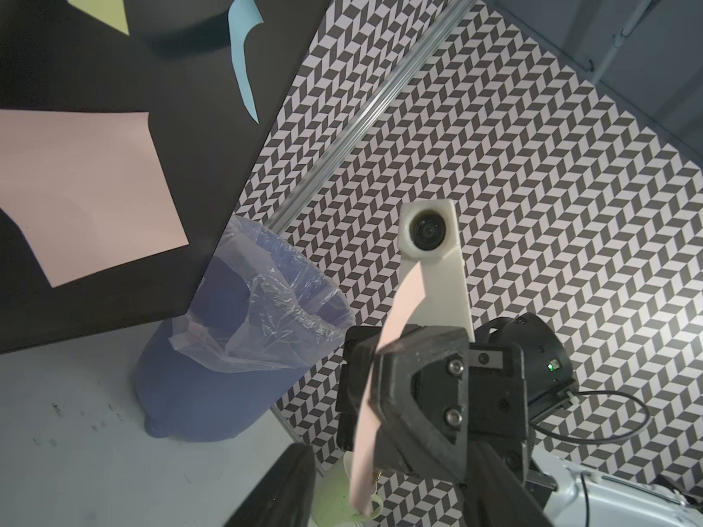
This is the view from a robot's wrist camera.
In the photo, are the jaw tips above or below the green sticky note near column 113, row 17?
Below.

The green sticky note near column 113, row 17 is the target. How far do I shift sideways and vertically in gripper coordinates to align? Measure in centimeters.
Left by 9.9 centimeters and up by 12.1 centimeters.

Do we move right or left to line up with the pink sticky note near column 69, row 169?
Left.

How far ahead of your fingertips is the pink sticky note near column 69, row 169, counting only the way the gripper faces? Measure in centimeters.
9.4 centimeters.

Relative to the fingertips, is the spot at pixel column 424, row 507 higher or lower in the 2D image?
Lower.

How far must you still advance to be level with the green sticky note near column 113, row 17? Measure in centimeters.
8.2 centimeters.

